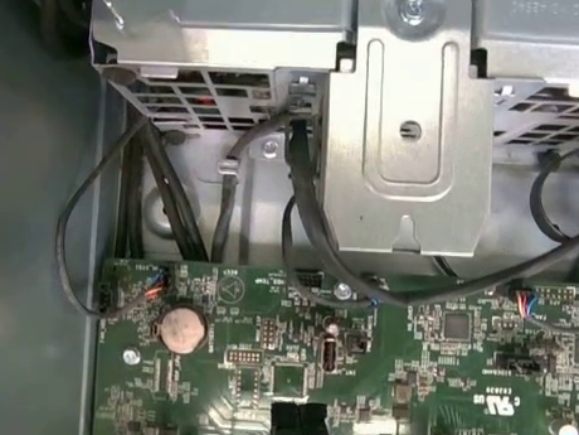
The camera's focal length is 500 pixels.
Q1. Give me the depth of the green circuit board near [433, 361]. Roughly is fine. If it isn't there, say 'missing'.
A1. 22 centimetres.

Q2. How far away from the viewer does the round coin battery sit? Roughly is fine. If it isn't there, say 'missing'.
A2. 22 centimetres.

